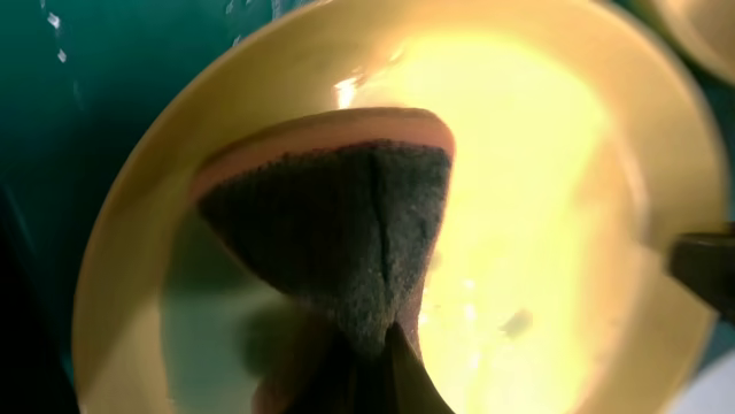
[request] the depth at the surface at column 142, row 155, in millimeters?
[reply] around 80 mm
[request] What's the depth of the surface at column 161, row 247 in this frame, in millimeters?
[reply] around 91 mm
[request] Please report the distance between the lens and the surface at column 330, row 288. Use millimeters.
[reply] around 84 mm
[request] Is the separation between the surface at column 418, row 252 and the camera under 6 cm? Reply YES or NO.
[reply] NO
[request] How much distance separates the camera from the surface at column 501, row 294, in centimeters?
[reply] around 12.2 cm
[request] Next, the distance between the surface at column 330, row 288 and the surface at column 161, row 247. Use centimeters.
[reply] around 4.4 cm
